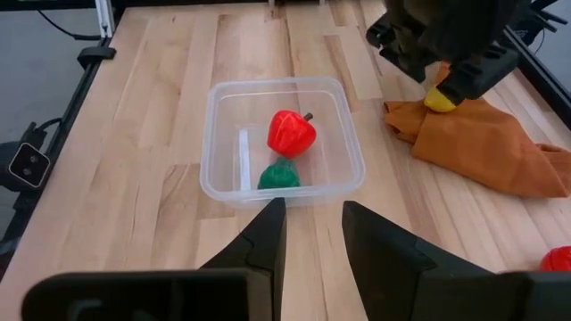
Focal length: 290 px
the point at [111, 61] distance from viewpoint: 0.502 meters
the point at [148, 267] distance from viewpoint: 0.308 meters
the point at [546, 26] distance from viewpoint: 0.910 meters
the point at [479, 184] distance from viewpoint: 0.368 meters
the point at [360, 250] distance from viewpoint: 0.088 meters
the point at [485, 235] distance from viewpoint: 0.330 meters
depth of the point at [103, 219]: 0.337 meters
